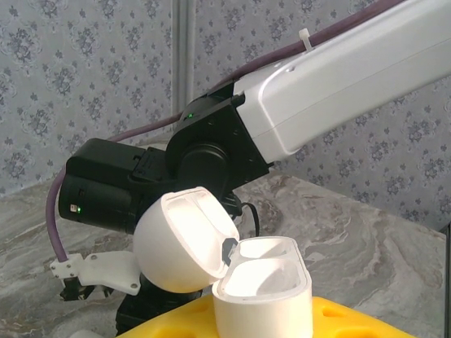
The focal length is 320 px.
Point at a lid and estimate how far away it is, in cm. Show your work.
Location: (181, 235)
Opposite edges: (161, 198), (208, 285)
Size in pixels = √((208 − 161)² + (285 − 198)²) = 99 px
True size ≈ 2.0 cm
Depth = focal length × true size / size in pixels = 320 × 2.0 / 99 = 6.5 cm
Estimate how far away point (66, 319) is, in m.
0.37
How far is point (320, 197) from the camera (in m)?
0.69
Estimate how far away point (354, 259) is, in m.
0.54
